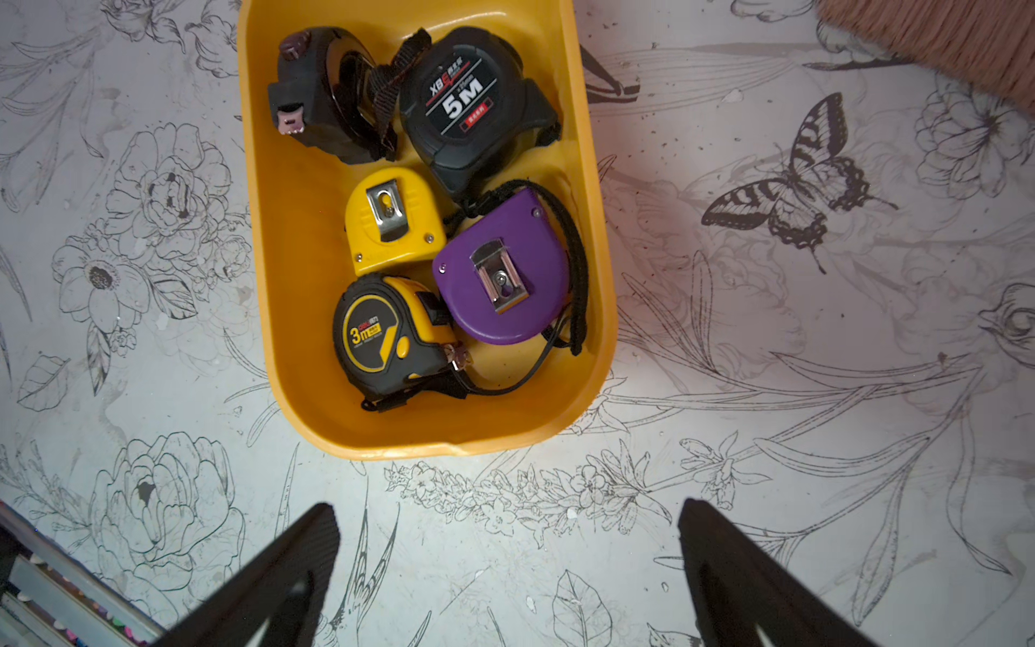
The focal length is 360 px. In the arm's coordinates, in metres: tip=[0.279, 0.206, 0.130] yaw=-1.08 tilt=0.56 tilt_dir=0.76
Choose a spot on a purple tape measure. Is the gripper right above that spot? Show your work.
Purple tape measure: pixel (501, 268)
Spot straight below the gripper: (545, 426)
Gap right in the picture ≈ -0.020 m
Gap up in the picture ≈ 0.081 m
Picture right, in the arm's axes = (cos(yaw), sin(yaw)) = (cos(-1.08), sin(-1.08)) = (0.471, -0.882)
Picture up, in the arm's axes = (-sin(yaw), cos(yaw)) = (0.882, 0.471)
Move = gap right × picture right + gap up × picture up = -0.020 × (0.471, -0.882) + 0.081 × (0.882, 0.471) = (0.062, 0.056) m
New position = tip + move = (0.279, 0.206) + (0.062, 0.056) = (0.341, 0.262) m
Distance to move = √(0.062² + 0.056²) = 0.084 m
Lined up (within 0.02 m)? 0.084 ≥ 0.02, so no
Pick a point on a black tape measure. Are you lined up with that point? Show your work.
Black tape measure: pixel (480, 113)
Spot straight below the gripper: (545, 426)
Gap right in the picture ≈ -0.029 m
Gap up in the picture ≈ 0.152 m
Picture right, in the arm's axes = (cos(yaw), sin(yaw)) = (cos(-1.08), sin(-1.08)) = (0.471, -0.882)
Picture up, in the arm's axes = (-sin(yaw), cos(yaw)) = (0.882, 0.471)
Move = gap right × picture right + gap up × picture up = -0.029 × (0.471, -0.882) + 0.152 × (0.882, 0.471) = (0.120, 0.097) m
New position = tip + move = (0.279, 0.206) + (0.120, 0.097) = (0.399, 0.303) m
Distance to move = √(0.120² + 0.097²) = 0.154 m
Lined up (within 0.02 m)? 0.154 ≥ 0.02, so no
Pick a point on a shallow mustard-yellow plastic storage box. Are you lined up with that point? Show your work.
Shallow mustard-yellow plastic storage box: pixel (299, 183)
Spot straight below the gripper: (545, 426)
Gap right in the picture ≈ -0.133 m
Gap up in the picture ≈ 0.128 m
Picture right, in the arm's axes = (cos(yaw), sin(yaw)) = (cos(-1.08), sin(-1.08)) = (0.471, -0.882)
Picture up, in the arm's axes = (-sin(yaw), cos(yaw)) = (0.882, 0.471)
Move = gap right × picture right + gap up × picture up = -0.133 × (0.471, -0.882) + 0.128 × (0.882, 0.471) = (0.050, 0.178) m
New position = tip + move = (0.279, 0.206) + (0.050, 0.178) = (0.329, 0.384) m
Distance to move = √(0.050² + 0.178²) = 0.185 m
Lined up (within 0.02 m)? 0.185 ≥ 0.02, so no
